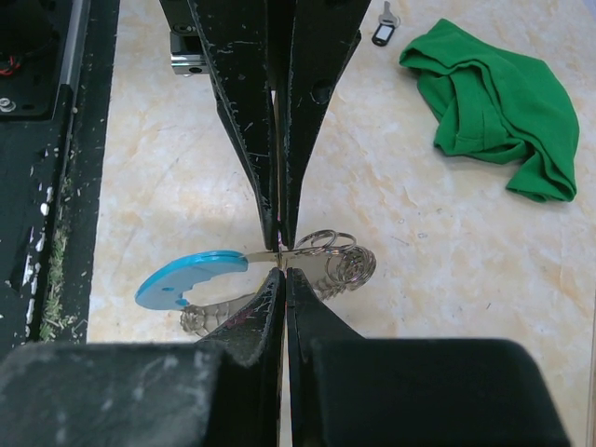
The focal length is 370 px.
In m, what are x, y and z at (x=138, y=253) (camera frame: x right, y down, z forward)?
(-0.142, 0.024, 0.322)

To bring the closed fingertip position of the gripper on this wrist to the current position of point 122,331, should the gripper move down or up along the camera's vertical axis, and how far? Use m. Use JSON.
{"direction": "down", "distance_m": 0.065}

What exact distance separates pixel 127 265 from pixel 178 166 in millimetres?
109

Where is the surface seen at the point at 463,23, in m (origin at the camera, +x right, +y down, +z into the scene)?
(0.238, -0.292, 0.519)

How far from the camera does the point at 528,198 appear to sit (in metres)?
0.409

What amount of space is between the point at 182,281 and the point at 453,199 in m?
0.308

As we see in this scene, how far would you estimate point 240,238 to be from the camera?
341mm

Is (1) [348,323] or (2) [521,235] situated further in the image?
(2) [521,235]

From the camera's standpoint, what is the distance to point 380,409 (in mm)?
30

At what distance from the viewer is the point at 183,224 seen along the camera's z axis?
0.339 meters

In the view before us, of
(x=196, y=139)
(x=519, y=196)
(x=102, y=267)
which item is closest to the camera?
(x=102, y=267)

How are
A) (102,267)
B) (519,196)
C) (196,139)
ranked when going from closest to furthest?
(102,267)
(196,139)
(519,196)

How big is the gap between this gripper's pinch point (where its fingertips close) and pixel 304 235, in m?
0.204

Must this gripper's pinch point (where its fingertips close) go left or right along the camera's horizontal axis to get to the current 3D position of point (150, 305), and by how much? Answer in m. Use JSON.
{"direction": "left", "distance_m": 0.094}

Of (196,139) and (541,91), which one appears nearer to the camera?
(196,139)

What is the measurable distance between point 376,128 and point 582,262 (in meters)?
0.264

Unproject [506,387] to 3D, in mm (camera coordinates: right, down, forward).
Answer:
(18, 14, 32)

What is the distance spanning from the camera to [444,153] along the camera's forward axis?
16.44 inches

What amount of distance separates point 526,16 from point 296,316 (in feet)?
2.195

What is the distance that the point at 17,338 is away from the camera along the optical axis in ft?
0.918

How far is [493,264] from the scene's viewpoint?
1.210 feet

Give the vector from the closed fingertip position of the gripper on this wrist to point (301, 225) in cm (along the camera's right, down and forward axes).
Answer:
(0.7, -2.1, 20.7)

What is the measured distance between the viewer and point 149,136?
14.66 inches

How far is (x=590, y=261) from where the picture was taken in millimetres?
387

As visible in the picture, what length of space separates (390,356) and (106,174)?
0.374m

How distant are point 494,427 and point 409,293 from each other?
1.081 feet
